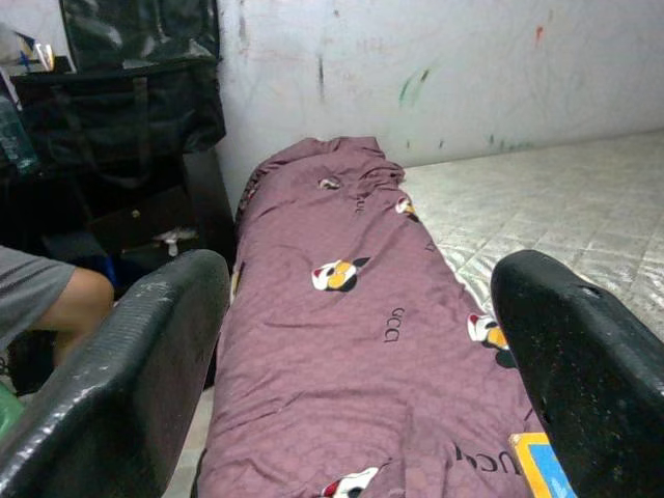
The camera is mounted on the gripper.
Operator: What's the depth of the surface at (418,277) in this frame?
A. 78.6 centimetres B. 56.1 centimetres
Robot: A
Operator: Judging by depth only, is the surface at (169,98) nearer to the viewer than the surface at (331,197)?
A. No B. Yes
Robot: B
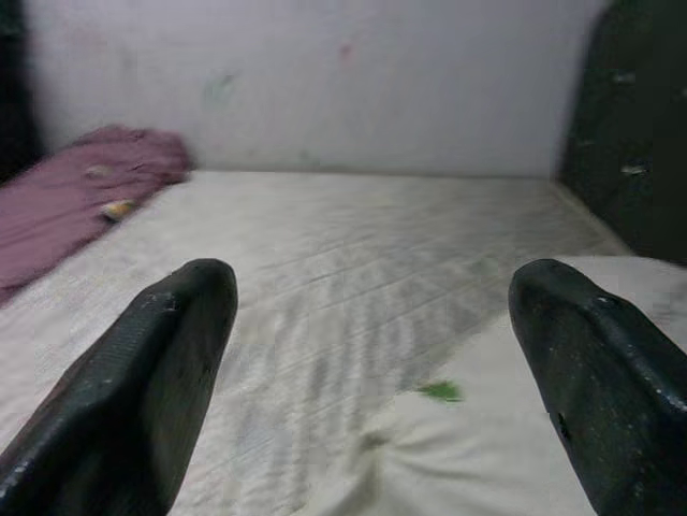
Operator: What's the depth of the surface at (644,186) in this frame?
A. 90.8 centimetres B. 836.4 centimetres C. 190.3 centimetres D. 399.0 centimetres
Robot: A
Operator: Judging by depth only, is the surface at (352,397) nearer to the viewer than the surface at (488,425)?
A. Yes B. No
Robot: B
